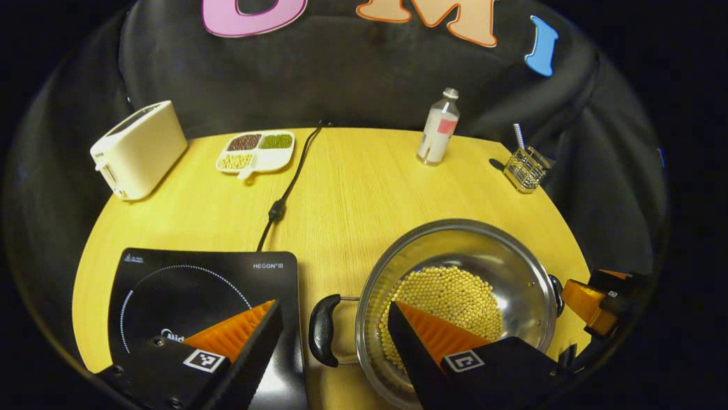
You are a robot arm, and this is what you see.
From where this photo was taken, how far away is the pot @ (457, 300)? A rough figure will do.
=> 0.24m
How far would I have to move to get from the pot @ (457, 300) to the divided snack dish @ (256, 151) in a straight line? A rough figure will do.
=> 0.47m
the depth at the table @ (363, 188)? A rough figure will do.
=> 0.39m
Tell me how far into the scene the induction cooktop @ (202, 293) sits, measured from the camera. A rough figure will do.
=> 0.17m
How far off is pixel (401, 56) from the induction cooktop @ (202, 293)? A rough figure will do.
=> 0.58m
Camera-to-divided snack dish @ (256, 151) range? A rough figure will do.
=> 0.42m
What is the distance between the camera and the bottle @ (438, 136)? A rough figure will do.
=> 0.41m
